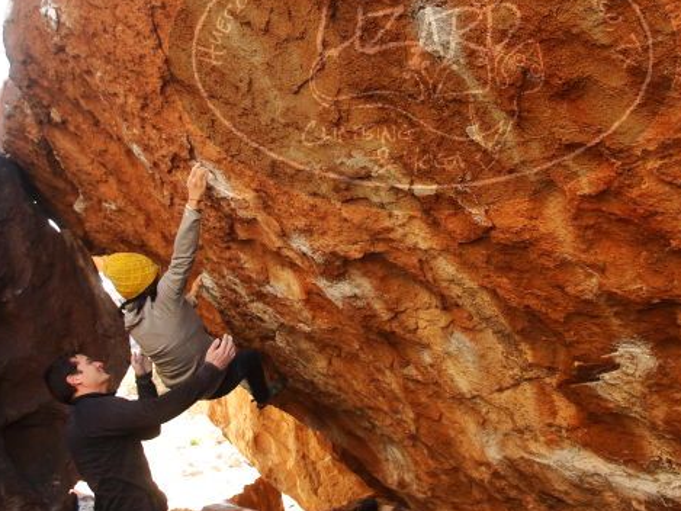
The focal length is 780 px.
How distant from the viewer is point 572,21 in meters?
2.23

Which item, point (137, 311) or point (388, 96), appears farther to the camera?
point (137, 311)

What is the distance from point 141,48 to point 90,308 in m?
2.17

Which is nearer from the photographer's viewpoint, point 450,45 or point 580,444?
point 450,45

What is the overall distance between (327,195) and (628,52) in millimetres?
1388

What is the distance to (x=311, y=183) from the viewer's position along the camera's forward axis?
3.20 metres

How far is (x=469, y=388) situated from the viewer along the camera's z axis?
3439mm

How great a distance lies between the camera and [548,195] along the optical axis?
8.60 feet

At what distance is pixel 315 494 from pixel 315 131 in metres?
5.03

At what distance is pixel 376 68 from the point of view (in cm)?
273

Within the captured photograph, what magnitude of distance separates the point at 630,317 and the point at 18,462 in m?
3.54

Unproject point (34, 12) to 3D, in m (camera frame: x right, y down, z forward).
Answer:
(-1.43, -1.15, 3.80)

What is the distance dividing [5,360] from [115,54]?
1.89 m

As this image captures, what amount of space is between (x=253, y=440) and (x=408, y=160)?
5.77 metres

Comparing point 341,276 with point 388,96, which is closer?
point 388,96

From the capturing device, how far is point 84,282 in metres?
4.98

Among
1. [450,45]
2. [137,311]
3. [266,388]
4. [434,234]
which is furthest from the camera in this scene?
[266,388]

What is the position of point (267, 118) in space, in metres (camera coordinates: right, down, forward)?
(-0.28, -0.54, 3.10)

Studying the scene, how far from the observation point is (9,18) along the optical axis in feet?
13.3

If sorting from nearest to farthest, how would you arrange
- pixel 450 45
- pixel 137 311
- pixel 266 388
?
pixel 450 45 → pixel 137 311 → pixel 266 388

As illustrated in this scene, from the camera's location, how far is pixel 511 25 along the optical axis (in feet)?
7.67

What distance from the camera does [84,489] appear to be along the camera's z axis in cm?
964

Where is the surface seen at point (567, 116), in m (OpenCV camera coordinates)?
(0.72, -0.44, 2.42)
